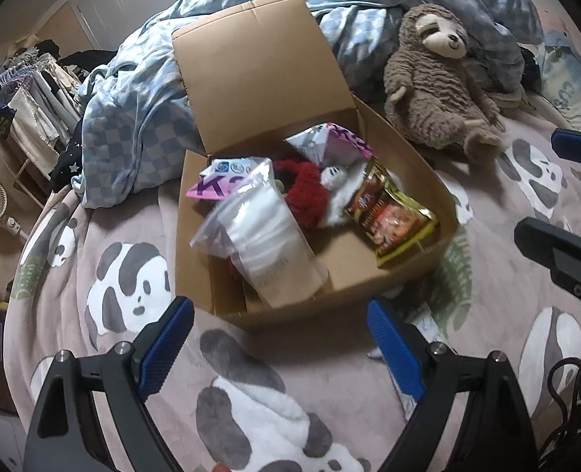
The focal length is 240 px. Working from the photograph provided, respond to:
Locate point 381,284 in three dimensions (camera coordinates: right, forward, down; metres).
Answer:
(0.087, 0.214, 0.046)

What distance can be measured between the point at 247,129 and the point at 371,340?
0.304m

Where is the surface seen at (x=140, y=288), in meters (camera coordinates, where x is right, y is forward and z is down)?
(-0.230, 0.314, 0.081)

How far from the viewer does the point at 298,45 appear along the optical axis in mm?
265

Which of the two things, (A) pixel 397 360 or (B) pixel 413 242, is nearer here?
(A) pixel 397 360

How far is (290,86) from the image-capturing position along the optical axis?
0.927 feet

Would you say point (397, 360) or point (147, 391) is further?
point (397, 360)

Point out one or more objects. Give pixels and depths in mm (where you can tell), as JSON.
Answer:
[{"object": "red fluffy plush", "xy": [308, 191], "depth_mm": 275}, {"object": "open cardboard box", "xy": [386, 269]}, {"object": "pink panda-print blanket", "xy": [105, 292], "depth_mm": 317}]

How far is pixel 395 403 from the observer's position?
0.210 metres

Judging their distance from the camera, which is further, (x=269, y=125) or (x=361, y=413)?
(x=269, y=125)

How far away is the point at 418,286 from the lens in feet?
0.831

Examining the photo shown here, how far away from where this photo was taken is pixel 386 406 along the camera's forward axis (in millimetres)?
209

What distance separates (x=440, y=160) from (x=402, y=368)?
1.210 feet

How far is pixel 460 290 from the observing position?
23.9 centimetres

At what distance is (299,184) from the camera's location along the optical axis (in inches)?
10.88

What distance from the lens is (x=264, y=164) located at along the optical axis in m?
0.213

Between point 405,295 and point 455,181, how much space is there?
206 mm

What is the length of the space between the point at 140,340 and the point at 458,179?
0.424 m
